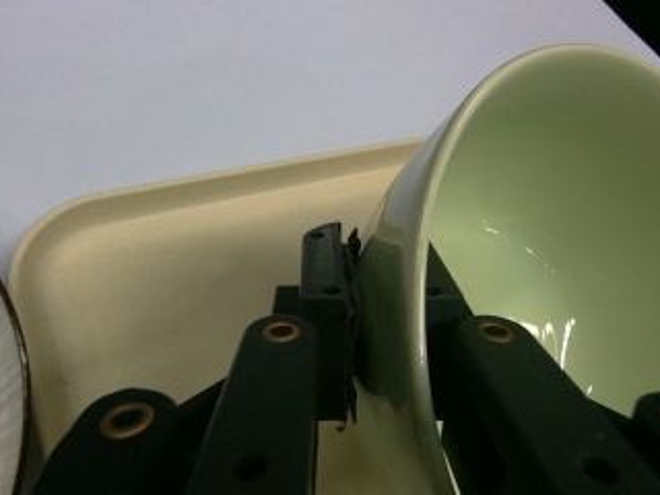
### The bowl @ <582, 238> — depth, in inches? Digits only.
6.8

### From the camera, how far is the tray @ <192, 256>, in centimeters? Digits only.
17.9

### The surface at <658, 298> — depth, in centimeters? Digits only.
16.4

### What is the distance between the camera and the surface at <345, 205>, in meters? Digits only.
0.221

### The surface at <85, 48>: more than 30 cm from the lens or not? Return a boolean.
False

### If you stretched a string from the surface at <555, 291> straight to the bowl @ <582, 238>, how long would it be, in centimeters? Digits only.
2.4

